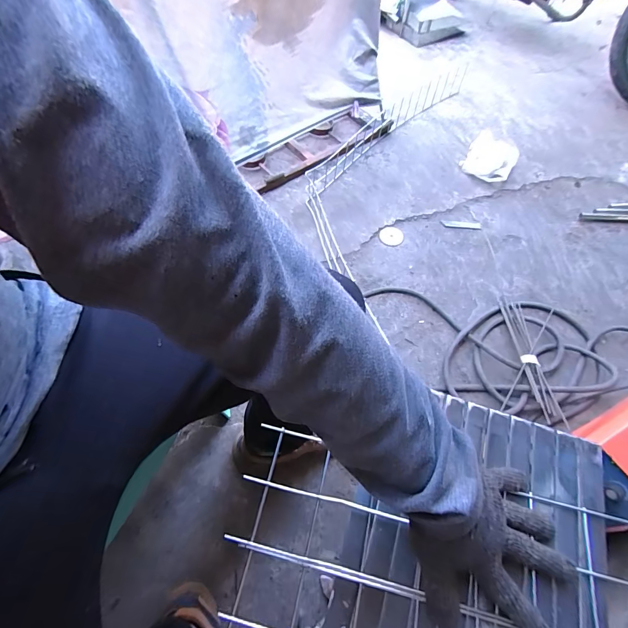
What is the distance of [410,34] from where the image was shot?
1693 millimetres

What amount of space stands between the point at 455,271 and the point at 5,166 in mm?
1040

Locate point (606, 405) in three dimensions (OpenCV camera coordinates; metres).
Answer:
(0.686, 0.214, 0.828)

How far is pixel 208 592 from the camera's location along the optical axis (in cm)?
63.0

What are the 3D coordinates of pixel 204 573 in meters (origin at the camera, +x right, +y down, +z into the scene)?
(-0.199, 0.473, 0.644)

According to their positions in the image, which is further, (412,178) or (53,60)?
(412,178)

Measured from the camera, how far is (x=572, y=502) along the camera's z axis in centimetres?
37.8

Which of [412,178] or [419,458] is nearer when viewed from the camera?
[419,458]

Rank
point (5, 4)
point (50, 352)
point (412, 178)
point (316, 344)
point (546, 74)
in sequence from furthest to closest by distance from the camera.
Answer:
1. point (546, 74)
2. point (412, 178)
3. point (50, 352)
4. point (316, 344)
5. point (5, 4)

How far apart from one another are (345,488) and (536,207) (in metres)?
1.078

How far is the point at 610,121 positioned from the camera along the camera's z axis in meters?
1.355

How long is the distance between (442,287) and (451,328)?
5.16 inches

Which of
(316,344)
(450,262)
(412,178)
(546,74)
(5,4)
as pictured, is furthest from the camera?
(546,74)

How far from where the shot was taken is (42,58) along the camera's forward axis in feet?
0.344

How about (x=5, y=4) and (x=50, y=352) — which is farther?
(x=50, y=352)

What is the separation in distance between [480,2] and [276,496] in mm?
2390

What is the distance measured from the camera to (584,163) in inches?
49.61

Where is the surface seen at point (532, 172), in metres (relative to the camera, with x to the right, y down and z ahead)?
(0.771, -0.499, 1.244)

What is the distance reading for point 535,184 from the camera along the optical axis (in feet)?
4.006

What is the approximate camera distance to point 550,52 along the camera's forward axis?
1.713 meters

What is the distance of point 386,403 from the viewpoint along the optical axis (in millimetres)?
210

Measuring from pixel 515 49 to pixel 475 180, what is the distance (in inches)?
42.89

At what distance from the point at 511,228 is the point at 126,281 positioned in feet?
3.985
